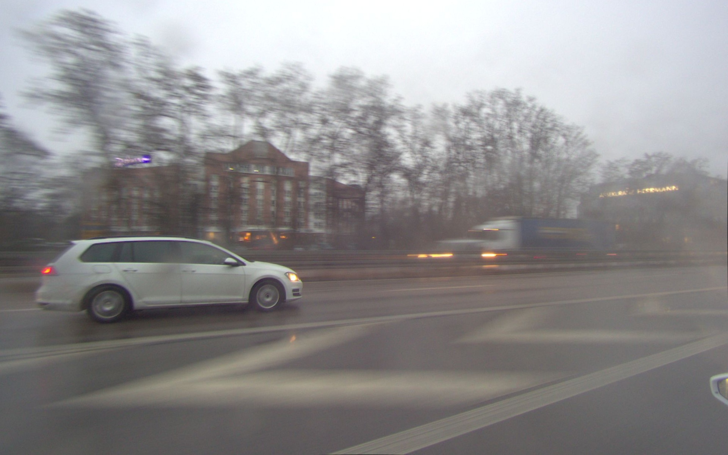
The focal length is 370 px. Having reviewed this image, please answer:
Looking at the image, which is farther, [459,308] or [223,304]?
[459,308]

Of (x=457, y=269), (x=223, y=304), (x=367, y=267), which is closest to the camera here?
(x=223, y=304)

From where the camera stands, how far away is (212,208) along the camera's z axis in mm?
34498

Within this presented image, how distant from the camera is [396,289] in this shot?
11.5m

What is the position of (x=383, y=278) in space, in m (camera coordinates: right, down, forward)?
(0.71, 1.96, 15.69)

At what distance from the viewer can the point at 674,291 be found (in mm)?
10924

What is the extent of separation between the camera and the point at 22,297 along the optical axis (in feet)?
18.8

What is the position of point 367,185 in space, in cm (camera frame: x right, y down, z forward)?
(6, -494, 4274)

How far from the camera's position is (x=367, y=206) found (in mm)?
35132

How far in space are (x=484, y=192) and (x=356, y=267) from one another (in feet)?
106

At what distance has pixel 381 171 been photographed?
39686mm

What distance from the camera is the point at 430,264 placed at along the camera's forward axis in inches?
685

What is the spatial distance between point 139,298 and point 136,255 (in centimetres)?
72

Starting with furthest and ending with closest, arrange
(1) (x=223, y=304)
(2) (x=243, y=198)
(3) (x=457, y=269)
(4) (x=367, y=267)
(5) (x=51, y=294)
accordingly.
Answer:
(2) (x=243, y=198)
(3) (x=457, y=269)
(4) (x=367, y=267)
(1) (x=223, y=304)
(5) (x=51, y=294)

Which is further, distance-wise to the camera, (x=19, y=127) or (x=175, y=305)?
(x=19, y=127)

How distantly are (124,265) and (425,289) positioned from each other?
8051 millimetres

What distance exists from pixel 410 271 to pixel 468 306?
1002 cm

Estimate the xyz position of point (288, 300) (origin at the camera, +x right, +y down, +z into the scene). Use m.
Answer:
(-1.93, 1.67, 9.24)

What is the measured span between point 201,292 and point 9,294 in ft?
8.71

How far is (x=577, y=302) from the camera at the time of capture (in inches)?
348

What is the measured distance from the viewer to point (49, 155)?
4009 centimetres

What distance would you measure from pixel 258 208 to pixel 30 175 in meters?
21.3
